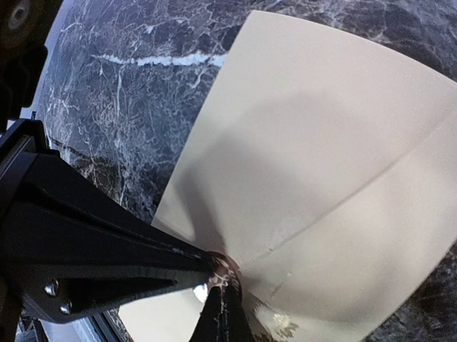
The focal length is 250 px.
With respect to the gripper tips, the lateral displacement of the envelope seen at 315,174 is 3 cm right.
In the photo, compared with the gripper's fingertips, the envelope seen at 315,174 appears higher.
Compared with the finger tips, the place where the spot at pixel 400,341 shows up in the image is lower.
